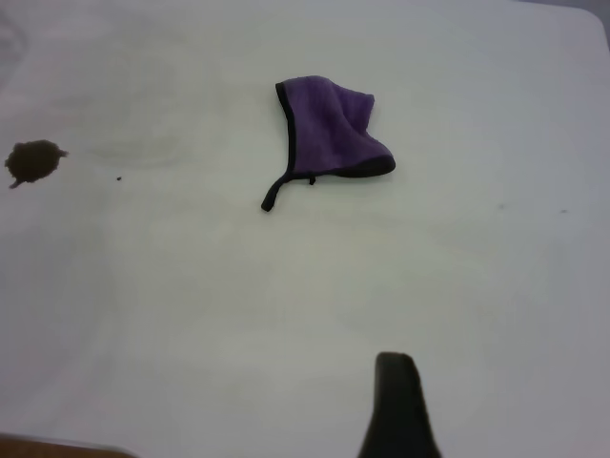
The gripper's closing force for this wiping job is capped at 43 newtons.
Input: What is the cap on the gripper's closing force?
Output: The gripper's closing force is capped at 43 newtons.
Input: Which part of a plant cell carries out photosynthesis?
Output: Photosynthesis takes place in the chloroplasts.
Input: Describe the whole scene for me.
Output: A white tabletop fills most of the view, with a crumpled, dark-edged purple cloth lying near the top. A dark brown stain and a few small spots mark the surface. A blurry black shape pokes in from the bottom edge.
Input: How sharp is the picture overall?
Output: Slightly soft and grainy
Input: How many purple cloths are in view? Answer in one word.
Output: One
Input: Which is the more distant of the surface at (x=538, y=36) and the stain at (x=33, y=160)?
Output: surface at (x=538, y=36)
